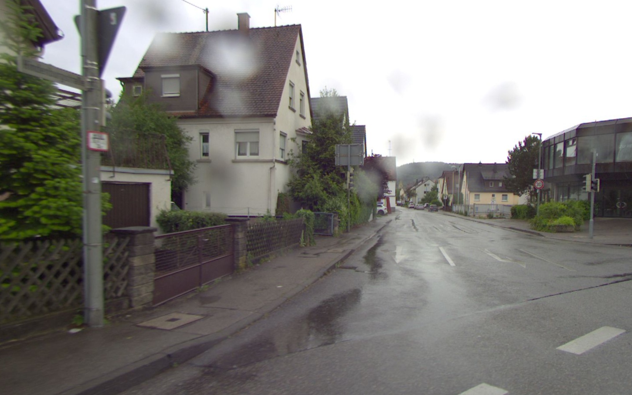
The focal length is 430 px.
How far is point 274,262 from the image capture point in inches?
404

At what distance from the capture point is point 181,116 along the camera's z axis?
70.3ft

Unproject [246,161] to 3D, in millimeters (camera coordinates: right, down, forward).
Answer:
(-3342, -1643, 20999)

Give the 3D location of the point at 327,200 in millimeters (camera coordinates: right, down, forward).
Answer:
(547, 151, 21279)

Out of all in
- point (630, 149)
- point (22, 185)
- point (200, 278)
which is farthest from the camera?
point (630, 149)

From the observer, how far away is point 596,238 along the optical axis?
66.0 ft

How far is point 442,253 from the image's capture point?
44.2ft

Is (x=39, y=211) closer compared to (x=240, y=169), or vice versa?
(x=39, y=211)

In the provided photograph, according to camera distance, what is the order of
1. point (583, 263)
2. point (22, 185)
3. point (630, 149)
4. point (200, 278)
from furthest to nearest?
point (630, 149)
point (583, 263)
point (200, 278)
point (22, 185)

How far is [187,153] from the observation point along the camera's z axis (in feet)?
70.9

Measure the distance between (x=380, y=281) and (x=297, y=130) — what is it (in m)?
16.9

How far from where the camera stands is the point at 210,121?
21369 mm

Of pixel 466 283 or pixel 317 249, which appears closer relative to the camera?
pixel 466 283

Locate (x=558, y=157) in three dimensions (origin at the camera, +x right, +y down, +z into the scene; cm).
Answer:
(2164, -346, 3842)

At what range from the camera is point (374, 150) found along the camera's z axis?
40.6 metres

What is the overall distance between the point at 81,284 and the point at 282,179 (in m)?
17.0

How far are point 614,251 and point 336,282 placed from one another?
39.7ft

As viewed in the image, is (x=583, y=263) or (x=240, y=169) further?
(x=240, y=169)

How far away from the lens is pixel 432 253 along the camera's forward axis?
13225 mm

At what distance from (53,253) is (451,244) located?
14.1 m

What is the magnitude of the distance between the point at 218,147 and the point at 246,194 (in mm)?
2637

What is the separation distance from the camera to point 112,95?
5116 millimetres

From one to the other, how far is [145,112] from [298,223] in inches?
380
